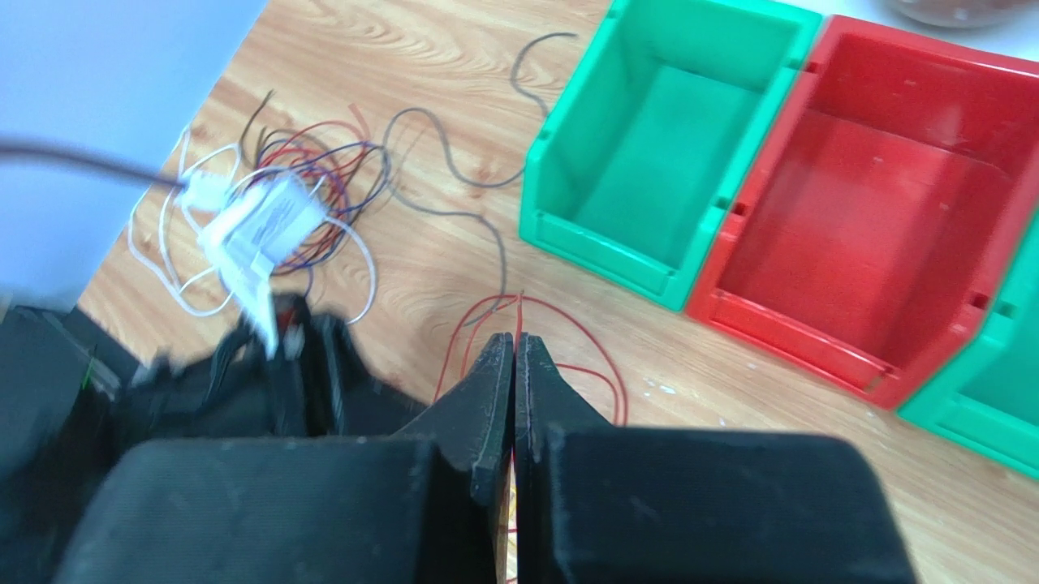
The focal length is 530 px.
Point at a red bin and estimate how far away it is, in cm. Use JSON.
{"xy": [878, 217], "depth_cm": 32.6}
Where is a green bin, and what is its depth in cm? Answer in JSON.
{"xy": [640, 156], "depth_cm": 38.0}
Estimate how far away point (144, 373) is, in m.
0.225
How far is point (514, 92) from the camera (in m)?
0.425
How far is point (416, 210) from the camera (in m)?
0.425
